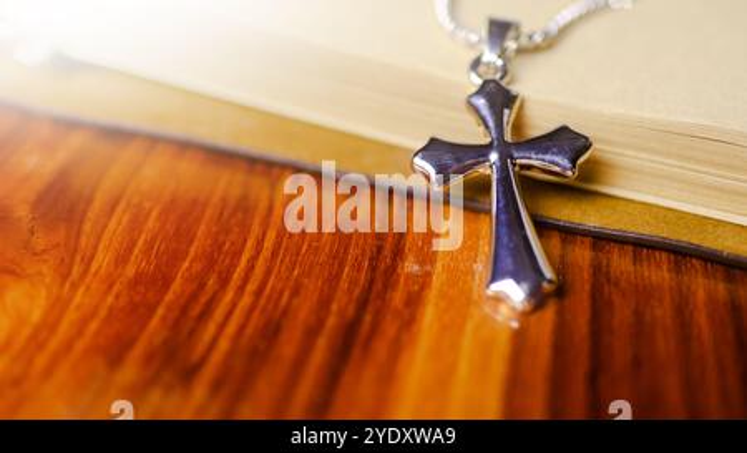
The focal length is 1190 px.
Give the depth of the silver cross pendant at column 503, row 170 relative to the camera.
About 19 cm.
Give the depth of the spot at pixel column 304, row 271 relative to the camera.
About 18 cm.
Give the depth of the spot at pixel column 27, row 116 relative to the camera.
About 21 cm.
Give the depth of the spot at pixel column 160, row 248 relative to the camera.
About 18 cm.
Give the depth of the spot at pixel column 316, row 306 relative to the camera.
About 17 cm.
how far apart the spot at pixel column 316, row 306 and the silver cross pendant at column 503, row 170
About 4 cm.
